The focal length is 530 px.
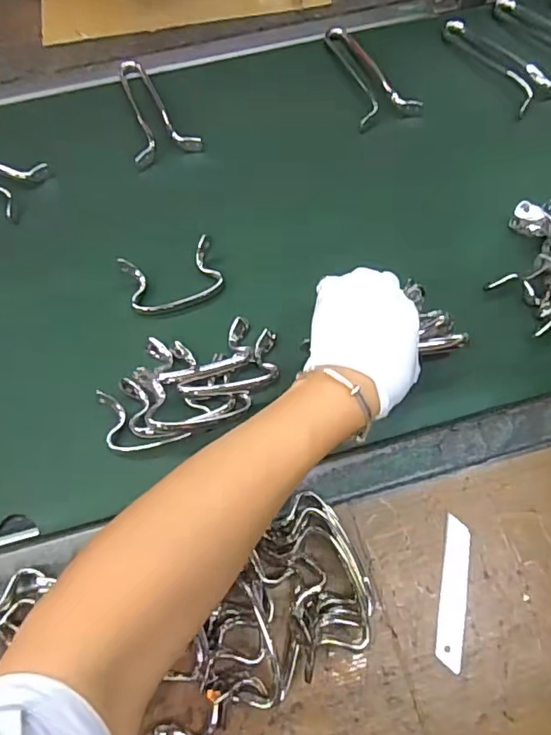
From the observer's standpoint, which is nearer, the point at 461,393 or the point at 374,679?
the point at 374,679

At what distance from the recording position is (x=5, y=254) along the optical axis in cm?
71.6

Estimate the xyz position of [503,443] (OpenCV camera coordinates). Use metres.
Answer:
(0.188, 0.062, 0.439)

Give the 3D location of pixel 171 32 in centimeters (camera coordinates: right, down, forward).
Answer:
(-12.8, -41.5, 66.0)

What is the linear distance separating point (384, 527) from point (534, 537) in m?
0.114

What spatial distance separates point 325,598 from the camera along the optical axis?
38.0 cm

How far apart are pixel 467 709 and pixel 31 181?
0.604m

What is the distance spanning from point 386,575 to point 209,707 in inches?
6.09

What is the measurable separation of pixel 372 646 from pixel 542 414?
0.232m

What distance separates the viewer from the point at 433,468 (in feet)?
1.412

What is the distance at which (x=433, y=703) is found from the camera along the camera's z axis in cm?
36.6

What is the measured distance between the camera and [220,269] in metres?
0.512

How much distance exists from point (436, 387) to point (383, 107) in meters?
0.330

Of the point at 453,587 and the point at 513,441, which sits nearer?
the point at 453,587

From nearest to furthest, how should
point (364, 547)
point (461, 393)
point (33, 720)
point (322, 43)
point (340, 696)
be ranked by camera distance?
point (33, 720) < point (340, 696) < point (364, 547) < point (461, 393) < point (322, 43)

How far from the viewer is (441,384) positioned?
1.528 ft

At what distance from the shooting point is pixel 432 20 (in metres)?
0.652

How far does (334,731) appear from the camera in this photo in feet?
1.186

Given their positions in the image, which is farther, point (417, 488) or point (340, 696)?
point (417, 488)

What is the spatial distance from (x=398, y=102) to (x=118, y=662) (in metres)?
0.587

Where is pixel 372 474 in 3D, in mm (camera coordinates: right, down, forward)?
(78, 86, 430)

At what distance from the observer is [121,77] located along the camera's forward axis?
0.624 metres

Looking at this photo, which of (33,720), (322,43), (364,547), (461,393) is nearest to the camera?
(33,720)
